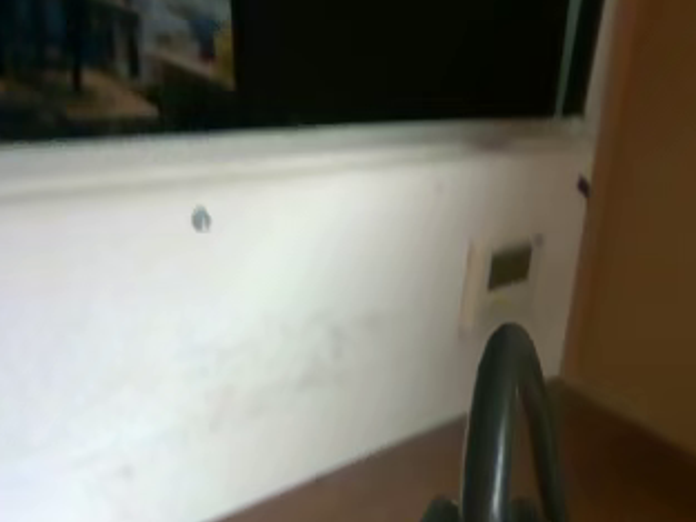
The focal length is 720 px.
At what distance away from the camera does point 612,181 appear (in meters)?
0.951

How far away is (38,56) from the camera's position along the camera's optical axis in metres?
0.618

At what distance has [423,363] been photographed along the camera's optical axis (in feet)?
2.941

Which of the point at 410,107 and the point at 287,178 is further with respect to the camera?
the point at 410,107

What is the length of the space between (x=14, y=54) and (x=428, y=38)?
402 mm

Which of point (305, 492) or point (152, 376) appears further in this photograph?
point (305, 492)

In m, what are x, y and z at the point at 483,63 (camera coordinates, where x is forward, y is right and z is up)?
(0.865, 0.165, 0.240)

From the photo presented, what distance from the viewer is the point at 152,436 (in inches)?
27.82

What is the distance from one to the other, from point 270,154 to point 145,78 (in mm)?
120

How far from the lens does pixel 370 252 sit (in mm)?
783

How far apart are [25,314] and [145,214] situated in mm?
115

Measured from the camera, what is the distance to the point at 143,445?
703 mm

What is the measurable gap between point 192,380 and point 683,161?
0.630 m

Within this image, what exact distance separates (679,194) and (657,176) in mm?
40

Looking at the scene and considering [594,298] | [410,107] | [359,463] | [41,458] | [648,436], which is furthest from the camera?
[594,298]

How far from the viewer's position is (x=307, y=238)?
2.399 ft

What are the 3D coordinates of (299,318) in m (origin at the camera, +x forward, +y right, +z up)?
(0.760, -0.046, -0.059)

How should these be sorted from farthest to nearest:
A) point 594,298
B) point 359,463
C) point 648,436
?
point 594,298
point 648,436
point 359,463

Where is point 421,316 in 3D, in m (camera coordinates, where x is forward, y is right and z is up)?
(0.864, 0.089, -0.066)

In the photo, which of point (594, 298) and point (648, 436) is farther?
point (594, 298)

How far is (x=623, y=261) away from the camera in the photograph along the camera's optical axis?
3.149ft

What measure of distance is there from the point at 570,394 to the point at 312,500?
1.454 ft

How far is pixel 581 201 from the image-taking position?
38.21 inches
